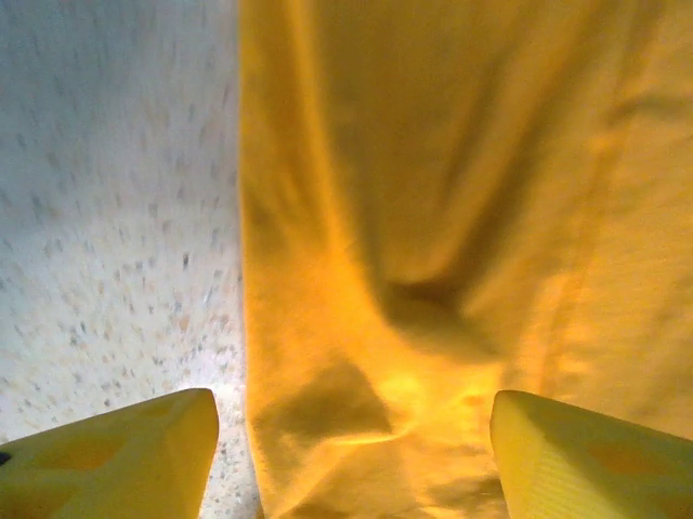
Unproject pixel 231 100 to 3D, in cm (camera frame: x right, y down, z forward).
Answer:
(-4.1, -5.6, 14.9)

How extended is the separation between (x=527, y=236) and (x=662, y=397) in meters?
0.103

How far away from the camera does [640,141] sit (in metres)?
0.168

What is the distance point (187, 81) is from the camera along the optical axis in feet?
0.478

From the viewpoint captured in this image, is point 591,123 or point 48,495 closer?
point 48,495

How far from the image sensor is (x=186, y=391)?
87 millimetres

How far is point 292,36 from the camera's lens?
14.4cm

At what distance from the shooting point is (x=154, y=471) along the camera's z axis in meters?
0.067

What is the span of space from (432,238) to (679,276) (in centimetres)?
11.3

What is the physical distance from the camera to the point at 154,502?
67mm

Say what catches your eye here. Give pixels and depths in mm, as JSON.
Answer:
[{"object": "t-shirt", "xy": [433, 207], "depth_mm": 162}]

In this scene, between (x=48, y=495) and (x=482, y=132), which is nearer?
(x=48, y=495)

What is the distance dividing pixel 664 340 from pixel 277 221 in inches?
6.94

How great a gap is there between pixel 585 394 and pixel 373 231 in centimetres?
12.2

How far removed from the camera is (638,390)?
0.188m

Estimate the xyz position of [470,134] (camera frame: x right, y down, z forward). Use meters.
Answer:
(0.047, -0.047, 0.159)

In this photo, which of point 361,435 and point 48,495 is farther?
point 361,435

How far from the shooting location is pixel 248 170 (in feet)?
0.498
